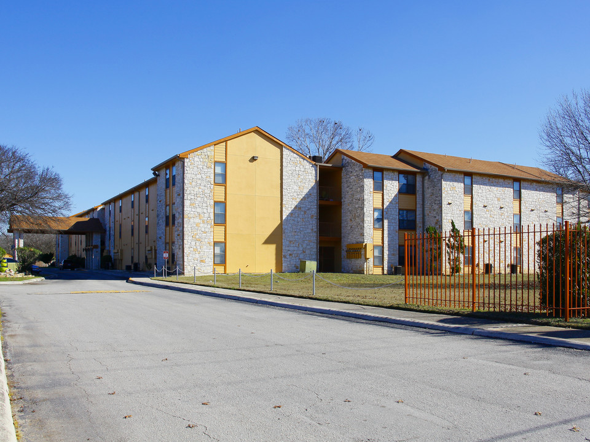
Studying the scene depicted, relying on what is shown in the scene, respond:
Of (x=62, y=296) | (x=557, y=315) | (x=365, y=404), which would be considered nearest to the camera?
(x=365, y=404)

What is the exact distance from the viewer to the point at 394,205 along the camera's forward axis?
39730mm

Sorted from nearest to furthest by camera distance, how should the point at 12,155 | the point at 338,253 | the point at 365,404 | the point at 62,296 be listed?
the point at 365,404, the point at 62,296, the point at 12,155, the point at 338,253

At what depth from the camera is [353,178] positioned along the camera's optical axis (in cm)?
3996

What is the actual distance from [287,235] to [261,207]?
310cm

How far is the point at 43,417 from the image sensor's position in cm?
521

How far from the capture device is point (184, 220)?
3636 cm

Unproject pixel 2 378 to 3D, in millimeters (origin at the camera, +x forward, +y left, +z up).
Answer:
(6330, 3618, -1953)

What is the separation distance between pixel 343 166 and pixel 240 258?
11.6 meters

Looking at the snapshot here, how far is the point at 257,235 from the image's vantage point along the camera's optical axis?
39.1 metres

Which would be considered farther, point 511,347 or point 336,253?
point 336,253

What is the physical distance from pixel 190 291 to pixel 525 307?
48.4 ft

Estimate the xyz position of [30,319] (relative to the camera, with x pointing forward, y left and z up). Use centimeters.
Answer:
(1296, 672, -250)

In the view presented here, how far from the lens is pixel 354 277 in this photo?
34.6 metres

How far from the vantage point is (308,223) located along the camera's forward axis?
41.0 metres

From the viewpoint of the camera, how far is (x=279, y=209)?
132 ft

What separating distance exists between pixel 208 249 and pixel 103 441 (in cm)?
3302

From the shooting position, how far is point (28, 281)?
1286 inches

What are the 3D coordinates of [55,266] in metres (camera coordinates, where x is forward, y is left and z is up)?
(76.95, 36.11, -6.82)

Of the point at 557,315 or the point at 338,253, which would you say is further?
the point at 338,253

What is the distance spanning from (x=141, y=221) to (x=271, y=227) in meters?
15.0

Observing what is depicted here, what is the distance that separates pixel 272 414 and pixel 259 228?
34.2m

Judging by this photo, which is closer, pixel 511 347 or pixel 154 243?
pixel 511 347
